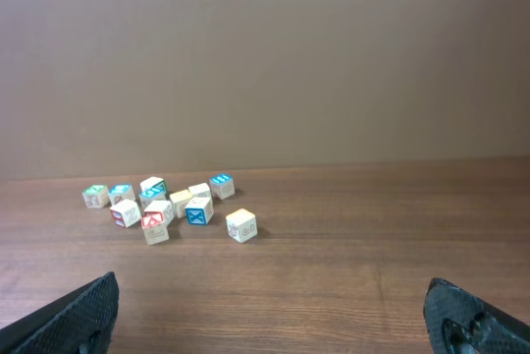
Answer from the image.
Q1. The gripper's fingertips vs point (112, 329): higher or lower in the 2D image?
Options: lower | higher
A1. higher

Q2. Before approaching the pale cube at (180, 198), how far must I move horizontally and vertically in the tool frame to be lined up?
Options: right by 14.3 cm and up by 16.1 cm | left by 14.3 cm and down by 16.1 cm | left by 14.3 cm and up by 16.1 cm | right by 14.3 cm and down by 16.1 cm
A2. left by 14.3 cm and down by 16.1 cm

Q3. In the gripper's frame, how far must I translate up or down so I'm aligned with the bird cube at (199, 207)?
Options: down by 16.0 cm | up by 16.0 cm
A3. down by 16.0 cm

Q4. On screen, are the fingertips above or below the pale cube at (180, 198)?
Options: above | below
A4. below

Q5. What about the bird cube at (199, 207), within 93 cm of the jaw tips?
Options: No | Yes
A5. Yes

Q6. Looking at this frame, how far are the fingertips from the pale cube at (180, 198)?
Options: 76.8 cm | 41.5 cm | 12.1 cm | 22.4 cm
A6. 41.5 cm

